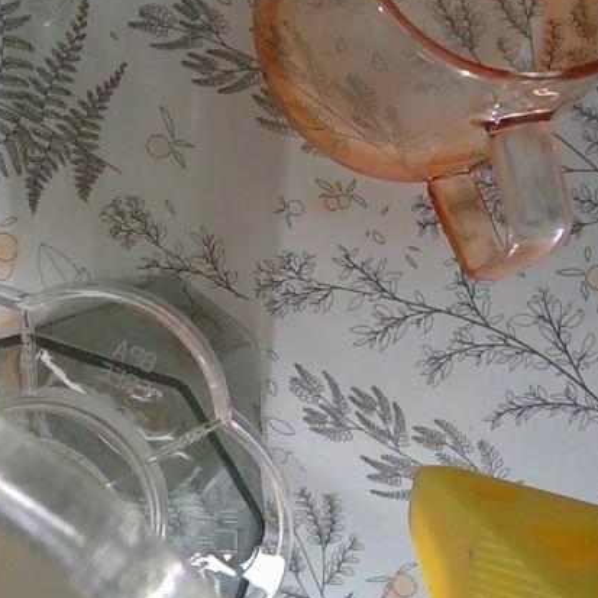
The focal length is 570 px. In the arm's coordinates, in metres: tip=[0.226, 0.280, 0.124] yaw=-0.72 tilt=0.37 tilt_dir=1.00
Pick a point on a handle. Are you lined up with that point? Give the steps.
Handle: pixel (535, 190)
Where the gripper would land: (239, 361)
Error right in the image: about 0.066 m
Error up in the image: about 0.052 m
Image right, in the arm's axes = (cos(yaw), sin(yaw)) = (cos(-0.72), sin(-0.72)) = (0.752, -0.659)
Image up, in the arm's axes = (-sin(yaw), cos(yaw)) = (0.659, 0.752)
Move = error right * image right + error up * image up = 0.066 * (0.752, -0.659) + 0.052 * (0.659, 0.752) = (0.084, -0.004) m
Target = tip + move = (0.226, 0.280) + (0.084, -0.004) = (0.310, 0.276) m
Length of the move = sqrt(0.084^2 + (-0.004)^2) = 0.084 m
Lined up (within 0.02 m)? 0.084 >= 0.02, so no
